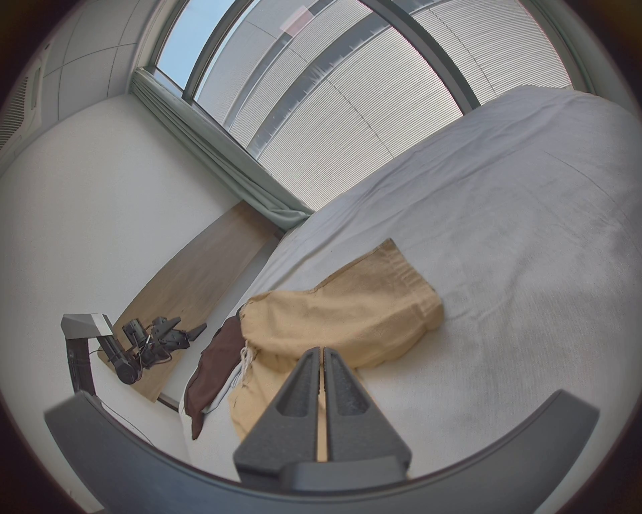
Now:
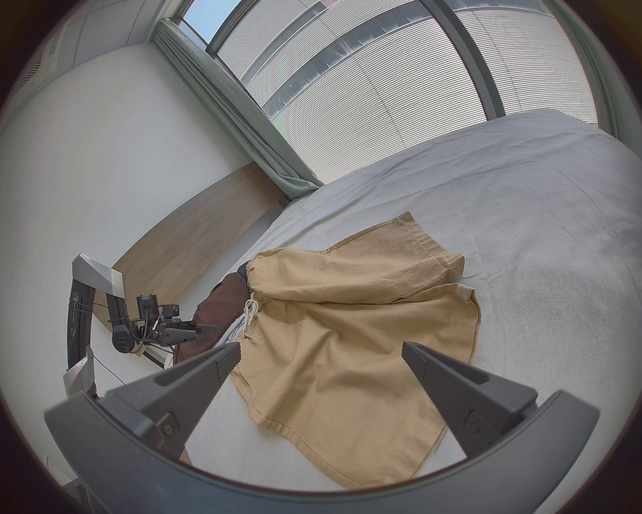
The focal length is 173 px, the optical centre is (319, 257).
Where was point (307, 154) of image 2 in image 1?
[294, 185]
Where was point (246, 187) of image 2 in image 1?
[239, 226]
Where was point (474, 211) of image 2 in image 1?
[460, 227]
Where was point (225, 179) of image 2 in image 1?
[218, 221]
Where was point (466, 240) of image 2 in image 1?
[452, 267]
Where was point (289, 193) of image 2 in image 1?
[282, 225]
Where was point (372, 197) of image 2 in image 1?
[356, 223]
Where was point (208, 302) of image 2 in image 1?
[210, 349]
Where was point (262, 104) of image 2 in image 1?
[247, 141]
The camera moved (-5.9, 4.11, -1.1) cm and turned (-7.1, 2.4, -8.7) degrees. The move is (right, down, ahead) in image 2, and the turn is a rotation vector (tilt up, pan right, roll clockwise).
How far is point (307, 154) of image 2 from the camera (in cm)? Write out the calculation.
Match in image 1: (294, 185)
Lens distortion: too large to triangulate
Depth by eye ≈ 119.3 cm
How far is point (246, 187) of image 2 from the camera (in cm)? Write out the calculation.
Match in image 1: (239, 226)
Lens distortion: too large to triangulate
Depth by eye ≈ 118.2 cm
